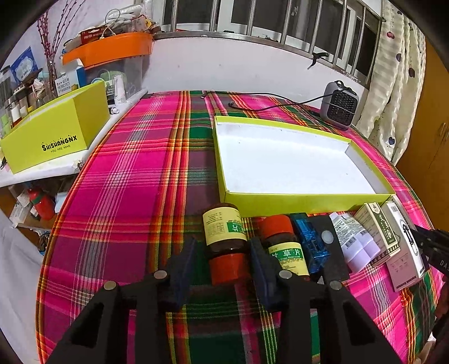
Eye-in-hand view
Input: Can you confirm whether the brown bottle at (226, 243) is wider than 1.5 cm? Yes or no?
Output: yes
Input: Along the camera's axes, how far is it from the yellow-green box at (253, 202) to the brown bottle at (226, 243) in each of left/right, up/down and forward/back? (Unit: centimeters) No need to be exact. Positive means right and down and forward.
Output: (-2, 2, -4)
